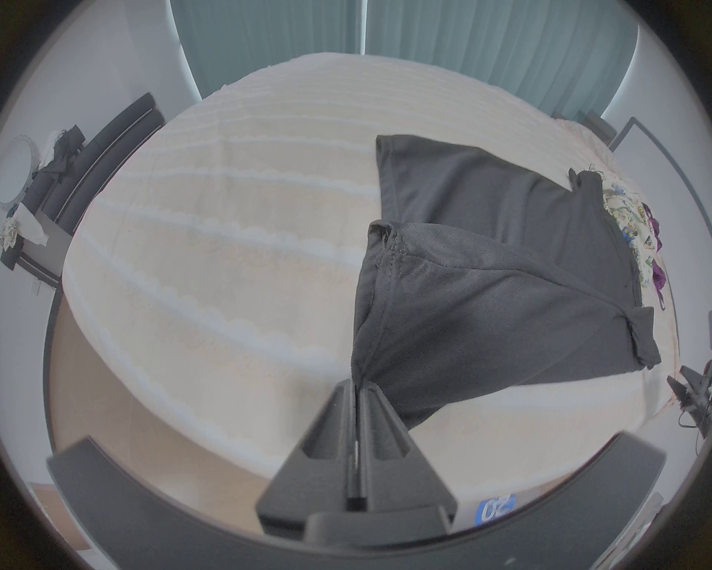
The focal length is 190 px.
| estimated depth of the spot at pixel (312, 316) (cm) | 12.5 |
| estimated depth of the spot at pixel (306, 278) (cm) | 13.6 |
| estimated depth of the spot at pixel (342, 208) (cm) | 16.4 |
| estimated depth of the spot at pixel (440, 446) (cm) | 9.3 |
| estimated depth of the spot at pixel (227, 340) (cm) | 11.5 |
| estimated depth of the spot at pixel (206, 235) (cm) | 15.1 |
